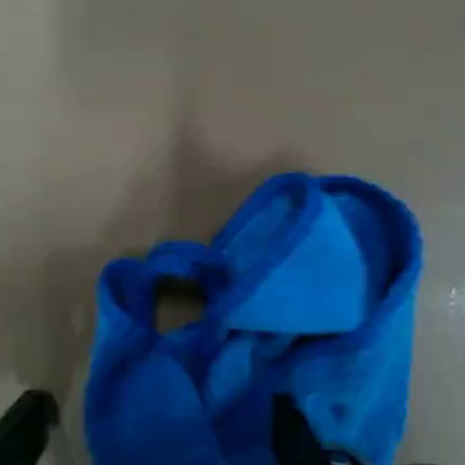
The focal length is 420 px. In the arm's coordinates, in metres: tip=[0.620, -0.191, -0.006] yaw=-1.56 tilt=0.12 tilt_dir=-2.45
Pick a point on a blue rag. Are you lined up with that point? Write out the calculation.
Blue rag: pixel (246, 367)
Spot straight below the gripper: (161, 401)
Error right in the picture ≈ 0.025 m
Error up in the picture ≈ 0.029 m
Picture right, in the arm's axes = (cos(yaw), sin(yaw)) = (cos(-1.56), sin(-1.56)) = (0.011, -1.000)
Picture up, in the arm's axes = (-sin(yaw), cos(yaw)) = (1.000, 0.011)
Move = error right * picture right + error up * picture up = 0.025 * (0.011, -1.000) + 0.029 * (1.000, 0.011) = (0.029, -0.025) m
Target = tip + move = (0.620, -0.191) + (0.029, -0.025) = (0.649, -0.216) m
Length of the move = sqrt(0.029^2 + (-0.025)^2) = 0.038 m
Lined up (within 0.02 m)? 0.038 >= 0.02, so no
